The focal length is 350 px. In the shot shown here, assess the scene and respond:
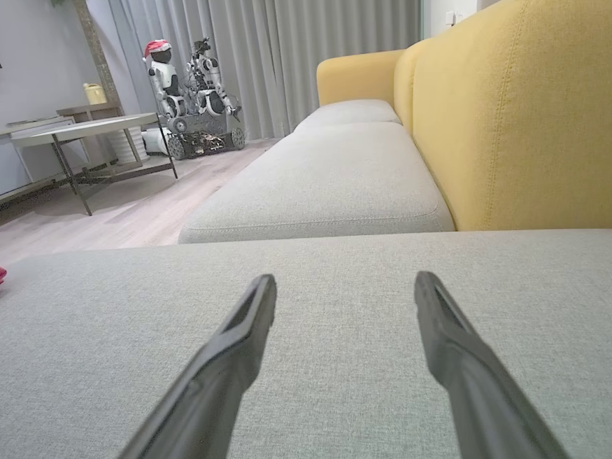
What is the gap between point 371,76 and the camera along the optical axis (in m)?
2.677

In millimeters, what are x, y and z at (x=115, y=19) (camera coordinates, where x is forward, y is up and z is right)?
(3738, 2090, -1891)

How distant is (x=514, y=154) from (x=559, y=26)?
0.166 m

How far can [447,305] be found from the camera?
0.087m

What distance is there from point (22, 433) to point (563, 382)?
15.01 inches

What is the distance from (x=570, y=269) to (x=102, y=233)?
192.5 cm

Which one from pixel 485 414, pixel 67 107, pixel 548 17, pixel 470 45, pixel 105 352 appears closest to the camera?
pixel 485 414

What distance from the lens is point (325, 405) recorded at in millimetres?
223

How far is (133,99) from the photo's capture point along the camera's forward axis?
3.939m

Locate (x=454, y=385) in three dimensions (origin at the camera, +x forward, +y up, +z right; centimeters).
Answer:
(7.3, -3.6, 3.4)

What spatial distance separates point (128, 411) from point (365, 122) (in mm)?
1462

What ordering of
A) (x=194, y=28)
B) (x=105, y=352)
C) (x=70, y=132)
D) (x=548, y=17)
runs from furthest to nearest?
(x=194, y=28) → (x=70, y=132) → (x=548, y=17) → (x=105, y=352)

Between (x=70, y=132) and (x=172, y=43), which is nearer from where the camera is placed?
(x=70, y=132)

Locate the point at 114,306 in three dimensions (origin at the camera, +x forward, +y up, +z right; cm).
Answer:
(38.2, -8.3, -20.3)

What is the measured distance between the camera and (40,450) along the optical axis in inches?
9.17

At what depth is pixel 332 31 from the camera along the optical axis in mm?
3422

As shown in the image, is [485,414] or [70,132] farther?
[70,132]

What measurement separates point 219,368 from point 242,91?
13.269ft

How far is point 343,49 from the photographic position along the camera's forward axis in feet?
11.378

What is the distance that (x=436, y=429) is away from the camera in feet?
0.640

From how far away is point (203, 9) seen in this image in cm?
356.8

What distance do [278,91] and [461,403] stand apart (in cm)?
395.8

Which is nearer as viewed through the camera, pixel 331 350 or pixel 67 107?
pixel 331 350
